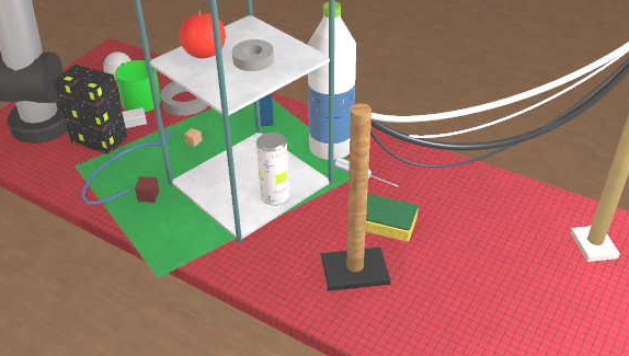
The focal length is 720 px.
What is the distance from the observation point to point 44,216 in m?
2.609

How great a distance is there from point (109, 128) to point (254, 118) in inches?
12.08

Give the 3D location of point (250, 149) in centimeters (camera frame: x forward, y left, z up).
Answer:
(144.1, 12.9, 5.7)

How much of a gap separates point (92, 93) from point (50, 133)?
0.191m

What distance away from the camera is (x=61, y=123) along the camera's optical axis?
4.848 feet

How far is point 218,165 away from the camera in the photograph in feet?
4.604

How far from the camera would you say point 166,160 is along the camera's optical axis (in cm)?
133.1

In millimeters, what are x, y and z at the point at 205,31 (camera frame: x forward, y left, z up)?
(1148, 176, 237)

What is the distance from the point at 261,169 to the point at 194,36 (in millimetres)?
263

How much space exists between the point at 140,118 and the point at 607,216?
91.2 cm

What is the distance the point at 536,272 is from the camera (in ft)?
3.946

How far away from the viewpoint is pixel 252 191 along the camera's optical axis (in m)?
1.347

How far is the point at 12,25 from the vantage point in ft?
4.404

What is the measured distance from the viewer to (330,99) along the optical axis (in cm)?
124.1
